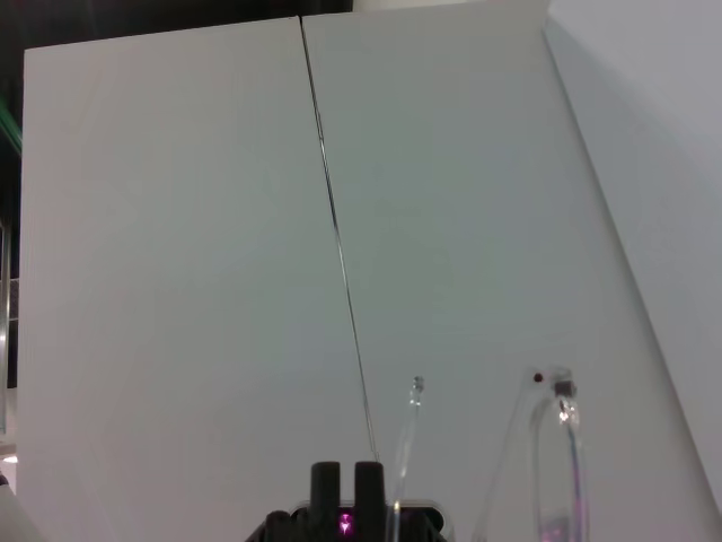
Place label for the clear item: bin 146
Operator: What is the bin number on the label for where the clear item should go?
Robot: Bin 146
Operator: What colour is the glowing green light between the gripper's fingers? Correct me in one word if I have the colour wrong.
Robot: Pink
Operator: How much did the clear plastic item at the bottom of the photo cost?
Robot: Can't tell from the photo
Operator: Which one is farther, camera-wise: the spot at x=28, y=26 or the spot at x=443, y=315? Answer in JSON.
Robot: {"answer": "spot at x=28, y=26"}
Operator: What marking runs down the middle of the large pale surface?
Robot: A thin dark seam
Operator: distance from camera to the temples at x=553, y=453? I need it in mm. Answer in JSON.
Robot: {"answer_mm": 788}
